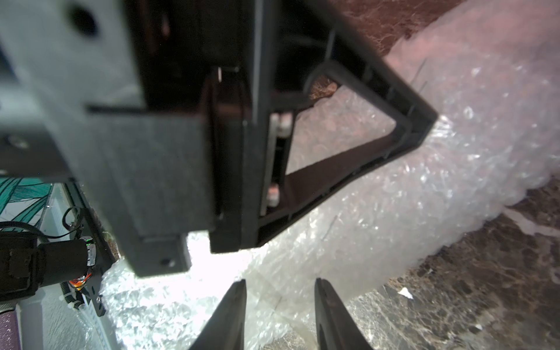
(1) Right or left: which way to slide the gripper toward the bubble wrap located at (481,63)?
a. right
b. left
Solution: a
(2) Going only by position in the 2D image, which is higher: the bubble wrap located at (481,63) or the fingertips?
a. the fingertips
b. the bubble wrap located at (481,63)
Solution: b
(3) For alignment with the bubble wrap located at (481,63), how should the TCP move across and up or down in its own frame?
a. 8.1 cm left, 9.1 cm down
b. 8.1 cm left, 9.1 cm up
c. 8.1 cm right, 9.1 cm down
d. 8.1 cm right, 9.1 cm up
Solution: d
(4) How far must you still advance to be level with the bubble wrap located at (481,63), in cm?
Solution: 2.8 cm
